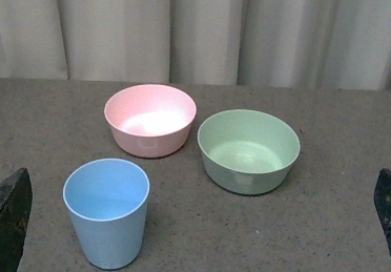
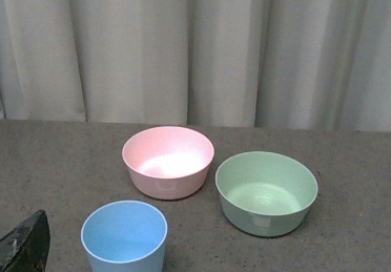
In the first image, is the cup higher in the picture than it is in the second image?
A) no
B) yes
B

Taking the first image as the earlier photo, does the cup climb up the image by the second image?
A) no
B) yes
A

